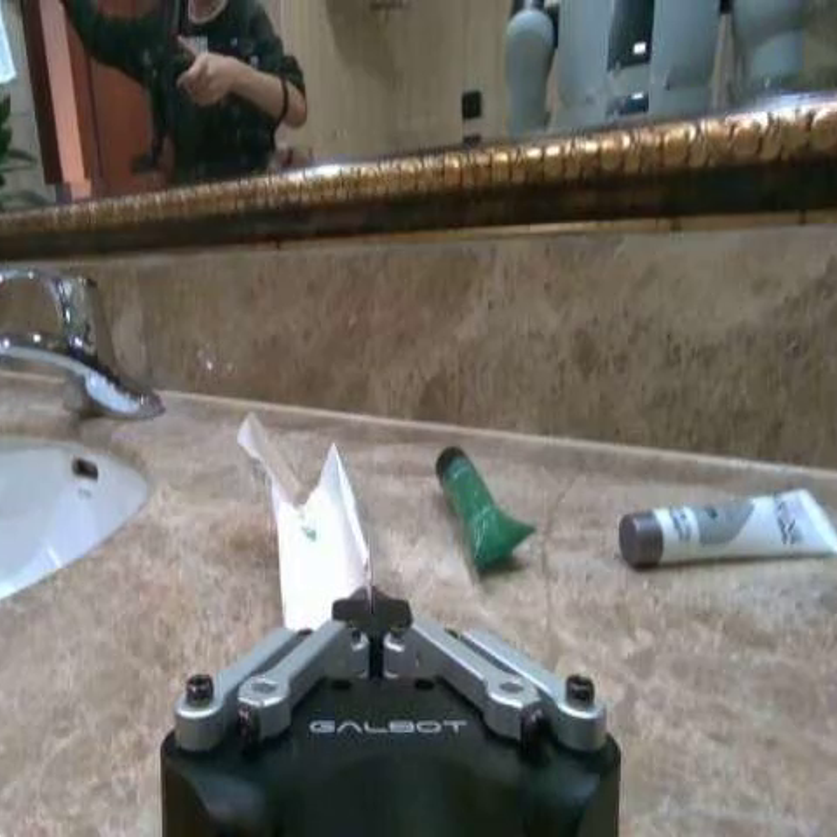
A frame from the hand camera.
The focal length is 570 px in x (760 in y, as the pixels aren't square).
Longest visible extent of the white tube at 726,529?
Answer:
11.7 centimeters.
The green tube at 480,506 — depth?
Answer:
33.1 centimeters.
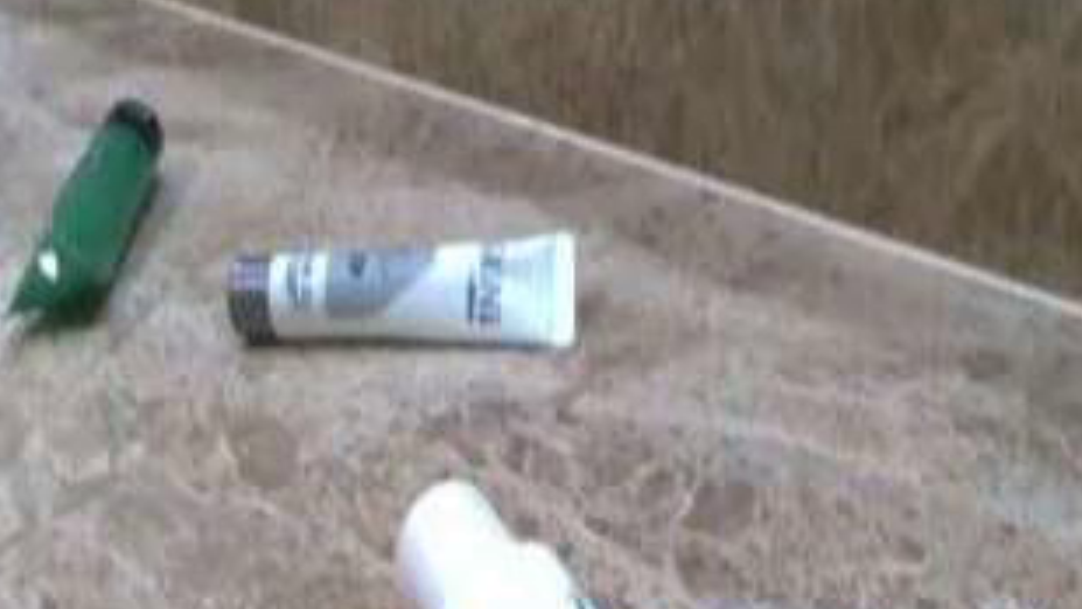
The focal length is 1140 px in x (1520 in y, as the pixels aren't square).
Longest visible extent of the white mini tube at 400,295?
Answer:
11.5 centimeters.
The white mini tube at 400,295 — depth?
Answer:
37.8 centimeters.
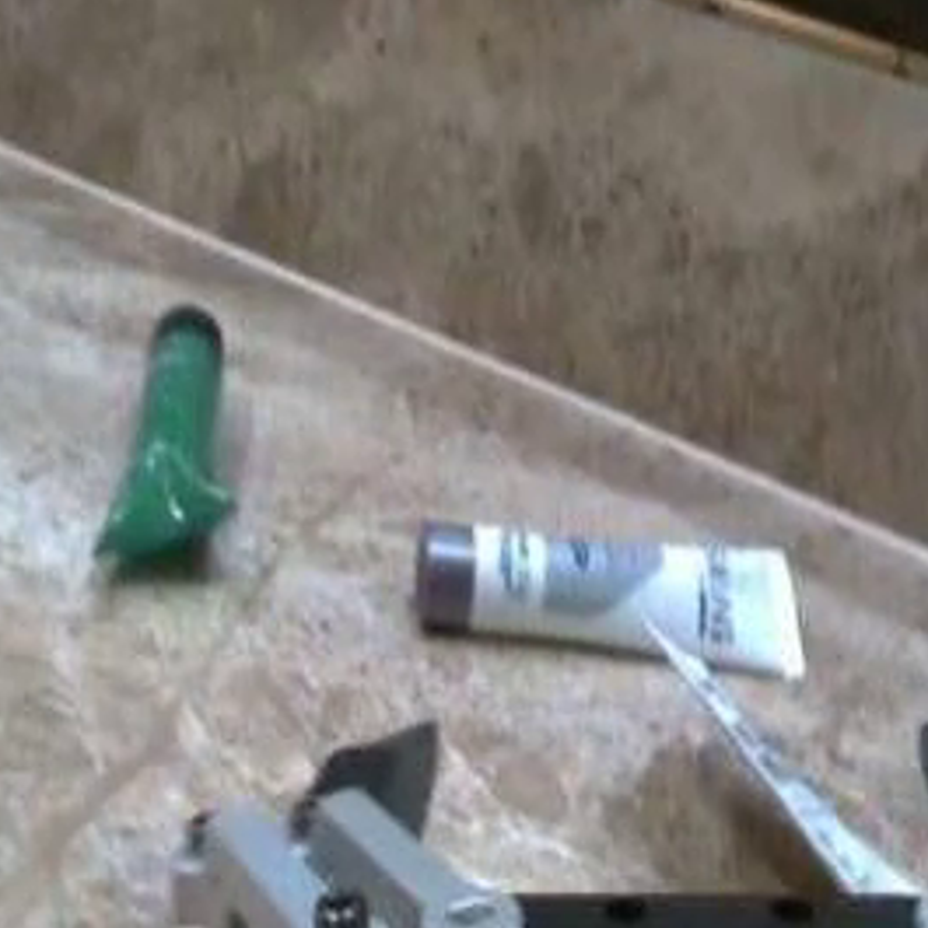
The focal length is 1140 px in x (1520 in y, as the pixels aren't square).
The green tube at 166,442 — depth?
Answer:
31.8 centimeters.
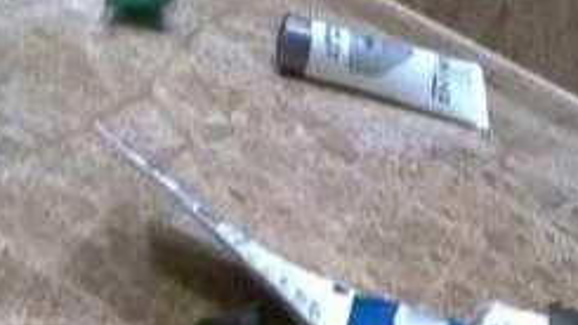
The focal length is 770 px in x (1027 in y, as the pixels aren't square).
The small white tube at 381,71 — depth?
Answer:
38.9 centimeters.
